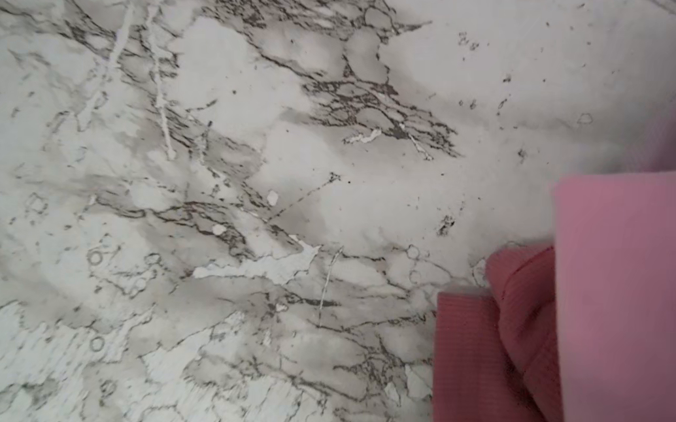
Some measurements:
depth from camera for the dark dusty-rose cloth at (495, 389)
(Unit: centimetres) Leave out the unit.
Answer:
13.6
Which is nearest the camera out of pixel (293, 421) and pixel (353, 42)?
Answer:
pixel (293, 421)
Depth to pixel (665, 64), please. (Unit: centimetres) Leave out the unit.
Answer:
17.4
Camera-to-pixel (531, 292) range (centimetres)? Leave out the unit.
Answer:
13.6
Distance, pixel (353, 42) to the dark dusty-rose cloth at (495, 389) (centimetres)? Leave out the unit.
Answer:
14.2
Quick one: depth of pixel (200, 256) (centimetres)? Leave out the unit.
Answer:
17.8
